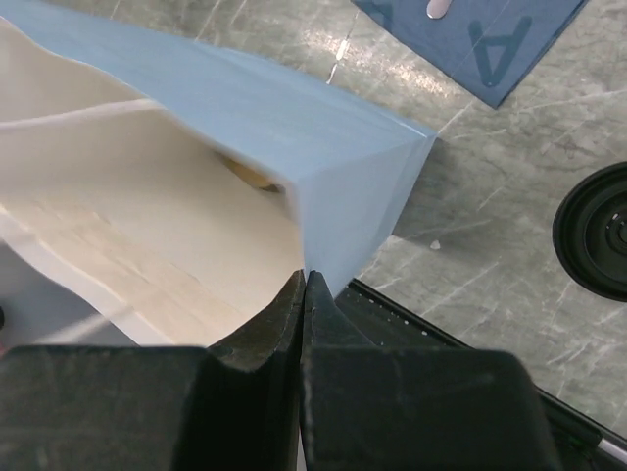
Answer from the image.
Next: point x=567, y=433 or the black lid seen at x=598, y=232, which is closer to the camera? the black lid seen at x=598, y=232
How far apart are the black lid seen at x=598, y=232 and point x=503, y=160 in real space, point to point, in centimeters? 12.6 cm
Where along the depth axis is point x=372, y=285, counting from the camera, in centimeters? 40.8 cm
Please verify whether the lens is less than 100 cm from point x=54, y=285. yes
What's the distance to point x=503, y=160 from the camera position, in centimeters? 34.3 cm
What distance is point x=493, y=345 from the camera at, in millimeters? 367 mm
